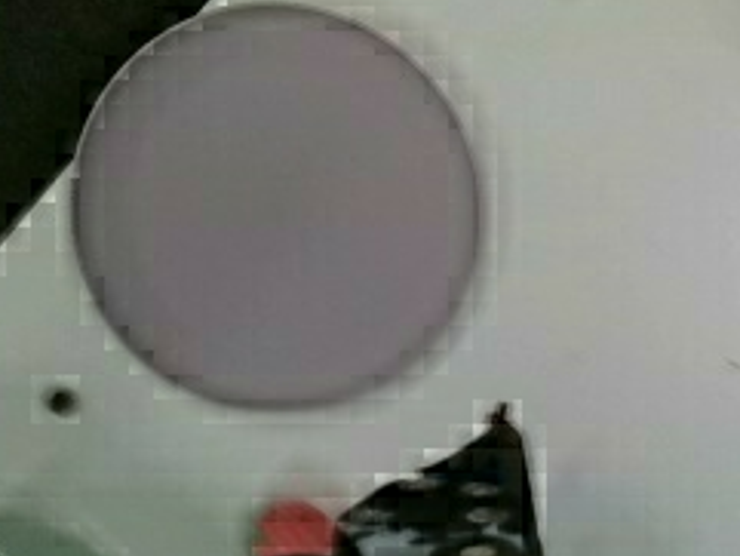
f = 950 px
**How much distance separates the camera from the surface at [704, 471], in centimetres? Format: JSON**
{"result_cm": 54}

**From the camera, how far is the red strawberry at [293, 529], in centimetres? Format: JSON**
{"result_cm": 55}

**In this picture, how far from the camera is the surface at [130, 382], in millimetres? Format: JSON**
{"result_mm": 561}

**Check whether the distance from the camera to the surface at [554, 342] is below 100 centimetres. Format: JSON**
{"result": true}

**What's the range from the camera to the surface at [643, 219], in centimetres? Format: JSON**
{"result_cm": 54}

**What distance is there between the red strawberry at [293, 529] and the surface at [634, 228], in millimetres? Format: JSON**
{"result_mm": 265}

